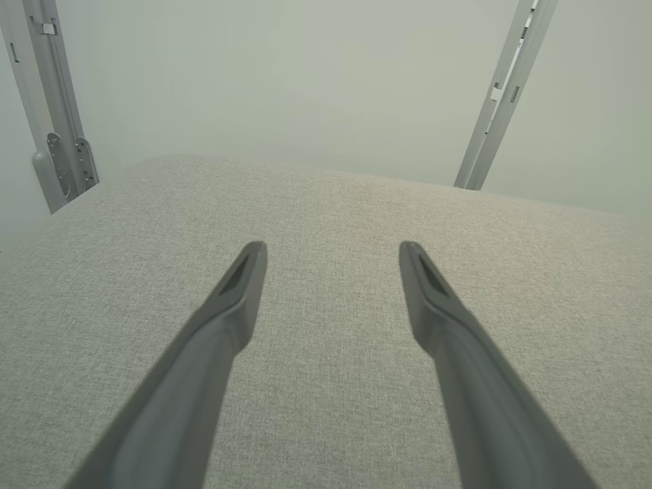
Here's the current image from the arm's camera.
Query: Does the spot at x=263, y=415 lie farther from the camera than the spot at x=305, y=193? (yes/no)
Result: no
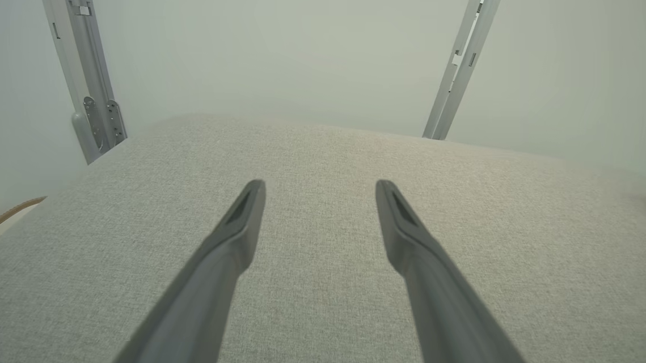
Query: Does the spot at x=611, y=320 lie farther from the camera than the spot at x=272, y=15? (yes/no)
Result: no
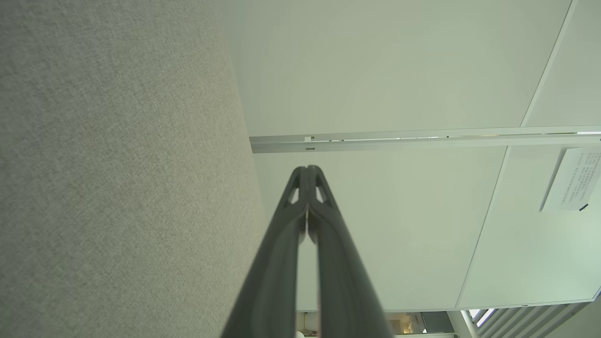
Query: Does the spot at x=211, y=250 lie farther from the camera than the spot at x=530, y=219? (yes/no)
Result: no
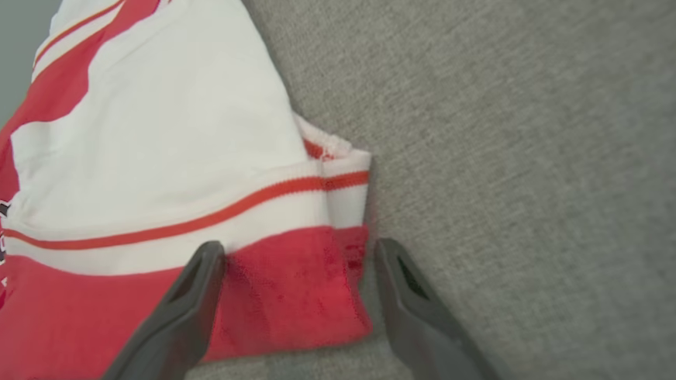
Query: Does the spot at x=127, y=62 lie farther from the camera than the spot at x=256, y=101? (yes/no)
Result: yes
